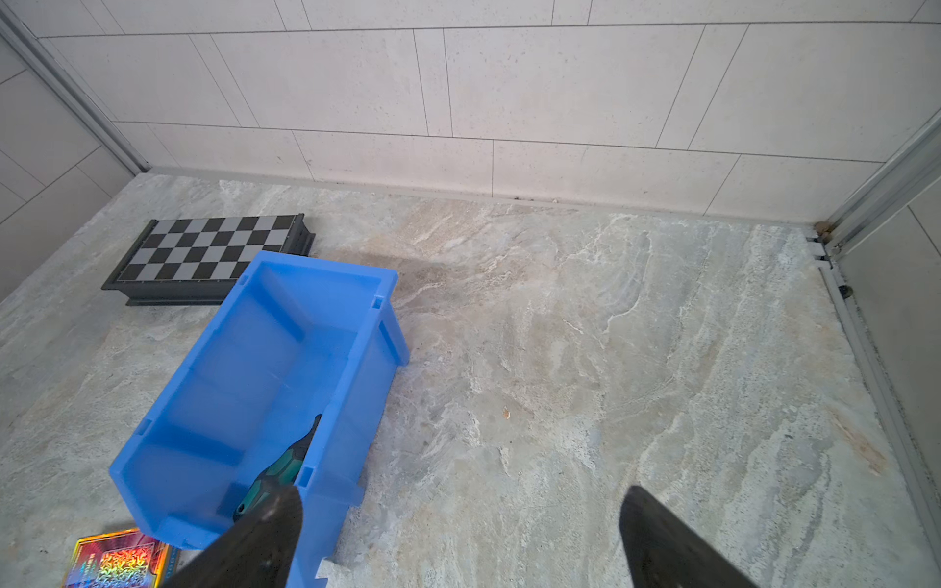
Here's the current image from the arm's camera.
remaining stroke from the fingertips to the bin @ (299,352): 28 centimetres
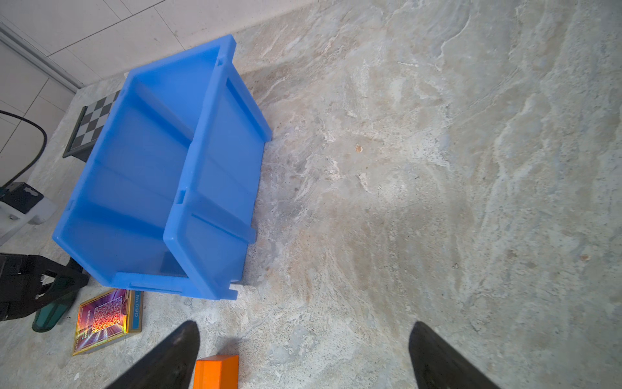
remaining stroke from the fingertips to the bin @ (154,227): 19 centimetres
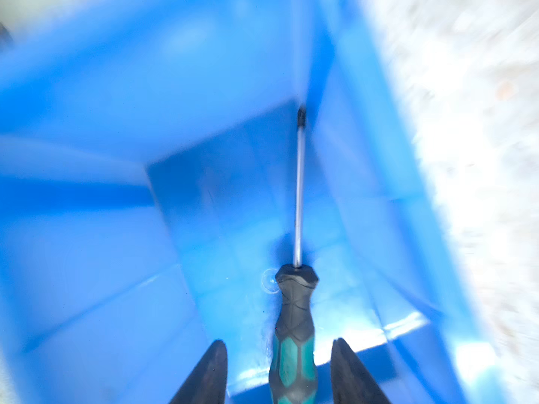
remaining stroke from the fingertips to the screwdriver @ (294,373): 3 centimetres
